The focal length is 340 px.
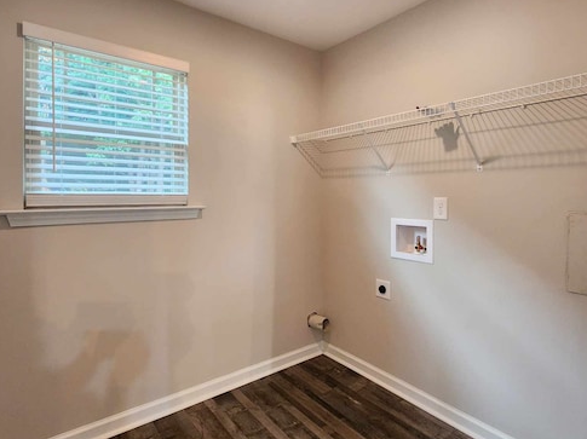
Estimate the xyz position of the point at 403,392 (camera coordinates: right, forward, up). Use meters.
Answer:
(0.70, 2.25, -1.10)

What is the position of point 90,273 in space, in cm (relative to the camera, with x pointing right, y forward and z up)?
(-106, 182, -28)

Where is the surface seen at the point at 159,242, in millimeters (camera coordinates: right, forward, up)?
(-778, 2011, -126)

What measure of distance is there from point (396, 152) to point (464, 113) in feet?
1.64

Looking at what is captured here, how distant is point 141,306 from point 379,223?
1.56 metres

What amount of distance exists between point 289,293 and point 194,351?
0.78 metres

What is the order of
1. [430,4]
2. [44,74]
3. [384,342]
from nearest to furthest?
[44,74] < [430,4] < [384,342]

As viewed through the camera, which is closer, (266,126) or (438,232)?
(438,232)

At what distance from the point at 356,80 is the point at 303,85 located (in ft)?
1.38

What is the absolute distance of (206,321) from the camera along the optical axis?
2243 millimetres

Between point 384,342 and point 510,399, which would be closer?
point 510,399

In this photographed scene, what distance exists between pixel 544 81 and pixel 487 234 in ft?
2.52

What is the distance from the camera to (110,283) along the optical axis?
1882mm

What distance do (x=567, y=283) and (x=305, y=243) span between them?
5.35 ft

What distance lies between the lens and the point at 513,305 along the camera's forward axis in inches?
67.5

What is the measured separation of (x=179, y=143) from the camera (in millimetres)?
2052

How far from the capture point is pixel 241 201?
7.65 ft

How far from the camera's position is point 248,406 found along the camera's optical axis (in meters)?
2.16

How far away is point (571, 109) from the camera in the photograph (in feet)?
4.82

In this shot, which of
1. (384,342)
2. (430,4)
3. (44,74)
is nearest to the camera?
(44,74)

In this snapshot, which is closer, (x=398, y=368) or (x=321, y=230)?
(x=398, y=368)

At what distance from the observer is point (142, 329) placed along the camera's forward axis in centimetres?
200

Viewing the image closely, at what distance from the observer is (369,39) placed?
232cm
